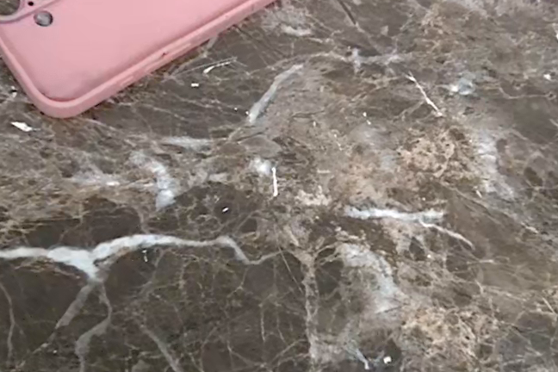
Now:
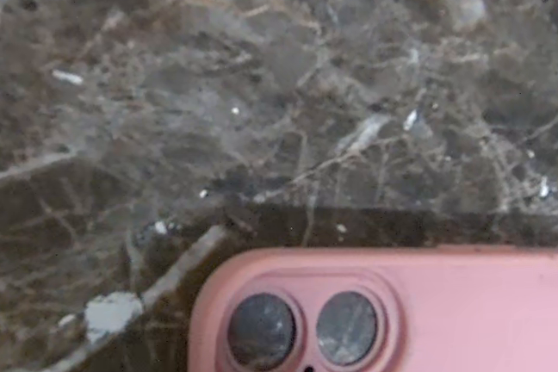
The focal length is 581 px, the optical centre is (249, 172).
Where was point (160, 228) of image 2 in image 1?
out of view
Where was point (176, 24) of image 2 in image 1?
out of view
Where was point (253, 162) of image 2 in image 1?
out of view
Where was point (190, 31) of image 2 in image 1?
out of view
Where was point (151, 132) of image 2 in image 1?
out of view
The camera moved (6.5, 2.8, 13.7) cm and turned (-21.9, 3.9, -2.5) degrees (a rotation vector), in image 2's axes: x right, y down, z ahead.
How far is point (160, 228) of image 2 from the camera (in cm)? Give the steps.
Match in image 1: out of view, so can't triangulate
Depth by eye ≈ 10.2 cm
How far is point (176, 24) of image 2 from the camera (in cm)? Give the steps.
Match in image 1: out of view, so can't triangulate
Depth by eye ≈ 10.5 cm
